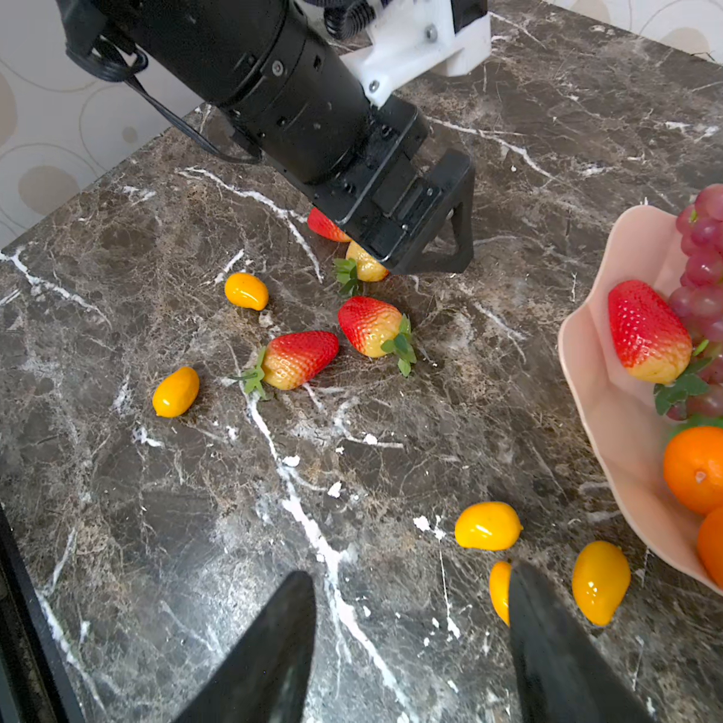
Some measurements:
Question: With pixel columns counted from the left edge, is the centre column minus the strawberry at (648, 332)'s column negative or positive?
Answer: negative

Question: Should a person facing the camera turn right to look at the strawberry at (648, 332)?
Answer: no

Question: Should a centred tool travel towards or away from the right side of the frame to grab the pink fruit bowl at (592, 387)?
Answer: towards

